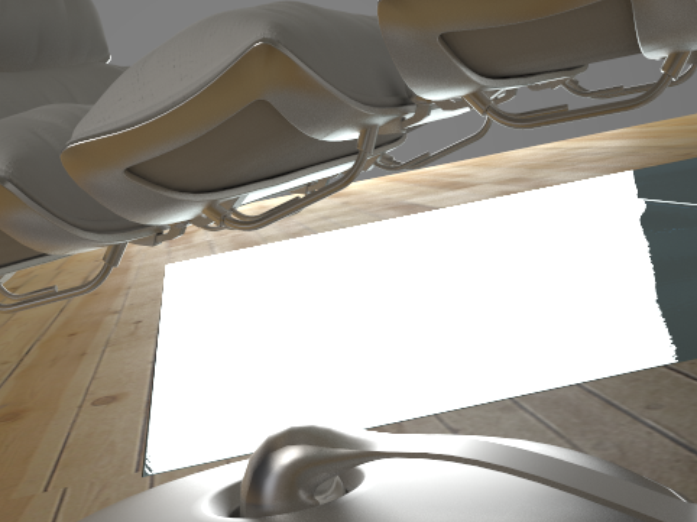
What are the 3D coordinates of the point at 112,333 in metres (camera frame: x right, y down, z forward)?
(-0.44, 0.14, 2.40)

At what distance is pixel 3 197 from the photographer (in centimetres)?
61

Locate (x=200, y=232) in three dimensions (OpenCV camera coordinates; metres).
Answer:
(-0.56, -0.11, 4.84)

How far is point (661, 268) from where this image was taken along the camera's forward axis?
1.95 meters

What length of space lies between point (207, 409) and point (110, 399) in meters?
0.24

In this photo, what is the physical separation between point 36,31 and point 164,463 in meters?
0.49

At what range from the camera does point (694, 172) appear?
3.37 meters

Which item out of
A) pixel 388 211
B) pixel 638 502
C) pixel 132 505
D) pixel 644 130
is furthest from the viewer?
pixel 644 130

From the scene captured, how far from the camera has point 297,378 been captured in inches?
64.3

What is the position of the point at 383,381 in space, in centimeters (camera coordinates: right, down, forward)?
(4, 14, 152)

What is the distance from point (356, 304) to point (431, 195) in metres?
2.24

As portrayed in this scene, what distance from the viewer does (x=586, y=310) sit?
68.0 inches

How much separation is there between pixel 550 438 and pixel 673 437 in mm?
110

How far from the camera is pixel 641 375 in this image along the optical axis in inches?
51.9

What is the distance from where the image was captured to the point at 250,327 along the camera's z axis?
2.14m

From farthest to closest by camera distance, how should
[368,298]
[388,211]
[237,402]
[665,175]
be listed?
1. [388,211]
2. [665,175]
3. [368,298]
4. [237,402]

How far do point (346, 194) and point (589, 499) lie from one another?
183 inches

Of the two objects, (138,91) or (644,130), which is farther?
(644,130)

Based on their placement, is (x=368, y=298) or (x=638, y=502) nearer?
(x=638, y=502)

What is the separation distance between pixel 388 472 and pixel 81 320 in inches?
75.0

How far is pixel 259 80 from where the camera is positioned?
0.56m

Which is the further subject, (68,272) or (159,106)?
(68,272)

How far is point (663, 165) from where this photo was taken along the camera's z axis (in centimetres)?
379
